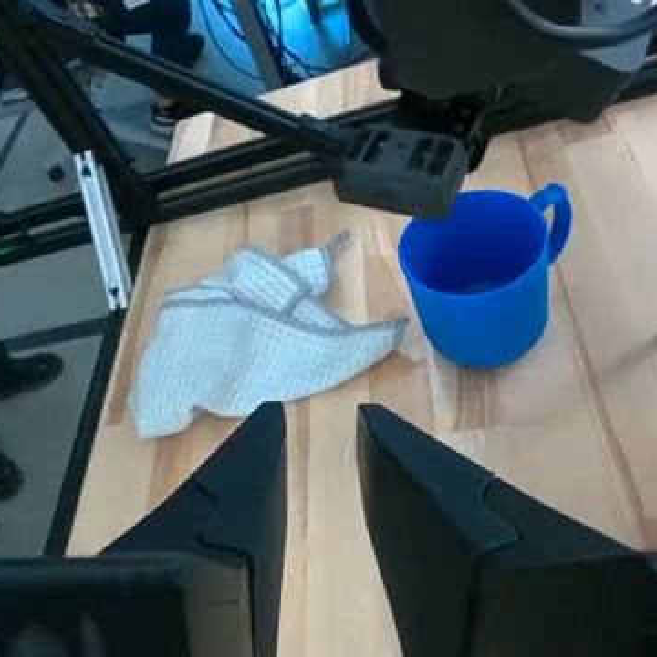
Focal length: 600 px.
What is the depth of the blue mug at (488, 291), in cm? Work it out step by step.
Actual size ≈ 11.2 cm
Endpoints: (481, 190), (494, 365)
Size in the image = √((494 − 481)² + (365 − 190)²) = 175 px
Depth = focal length × actual size ÷ size in the image = 600 × 11.2 ÷ 175 = 38.4 cm
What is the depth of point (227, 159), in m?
0.632
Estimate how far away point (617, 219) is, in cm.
43.4
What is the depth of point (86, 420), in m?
0.509
